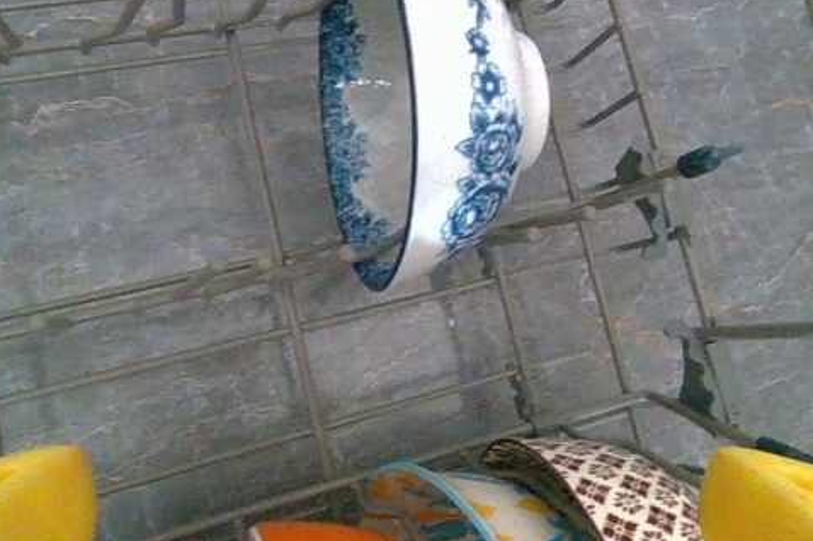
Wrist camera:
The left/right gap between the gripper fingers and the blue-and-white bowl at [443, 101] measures 1.1 centimeters to the right.
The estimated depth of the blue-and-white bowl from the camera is 16.4 centimeters.
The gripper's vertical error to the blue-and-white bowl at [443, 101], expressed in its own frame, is 2.9 centimeters up.
